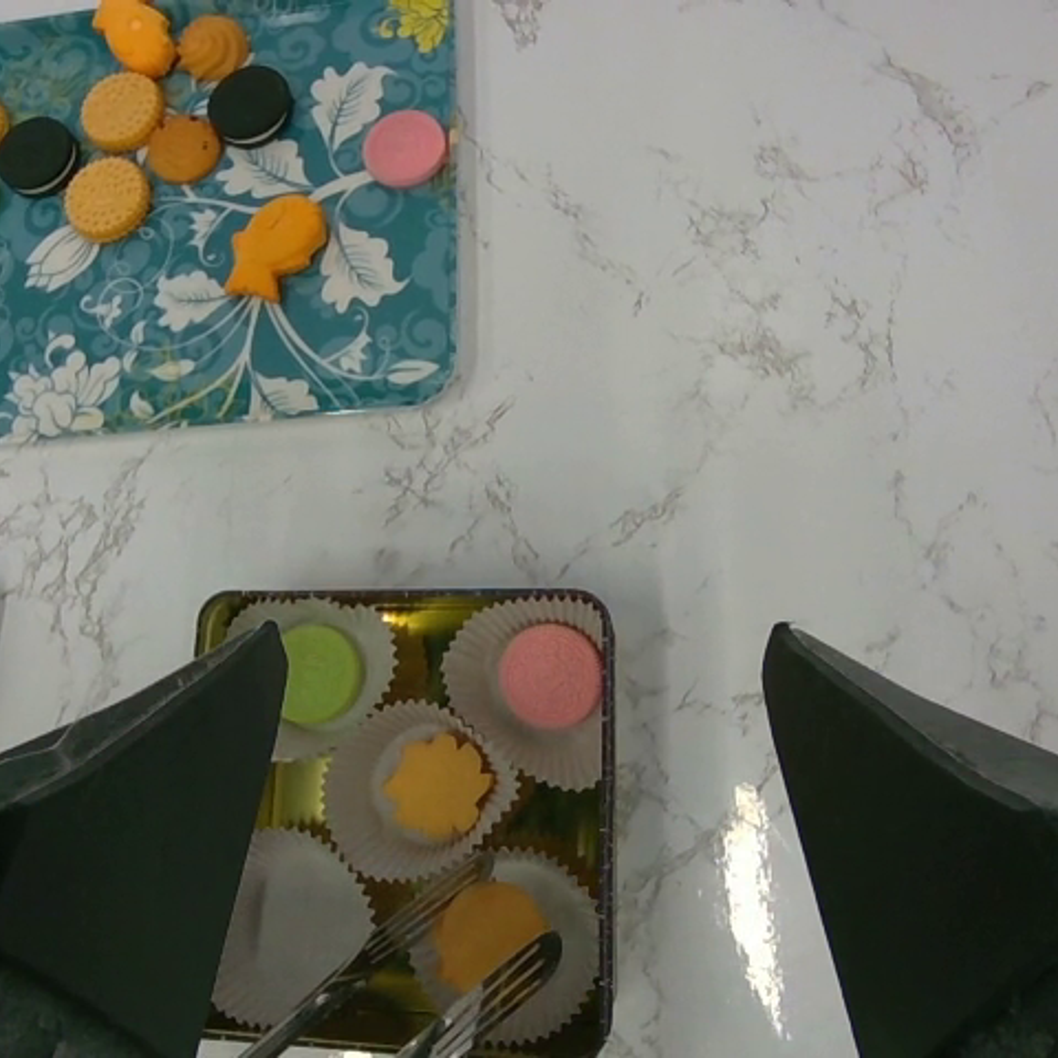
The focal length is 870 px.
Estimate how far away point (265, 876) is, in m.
0.356
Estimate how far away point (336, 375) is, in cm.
42.9
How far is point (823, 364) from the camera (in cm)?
39.8
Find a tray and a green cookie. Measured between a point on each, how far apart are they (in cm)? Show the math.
Tray: pixel (20, 331), depth ~ 46.2 cm
Green cookie: pixel (325, 660), depth ~ 38.3 cm
Gap across the image ~ 24.7 cm
Depth gap = 46.2 - 38.3 = 7.9 cm
Distance = sqrt(gap across the image**2 + depth gap**2) = sqrt(24.7**2 + 7.9**2) = 25.9 cm
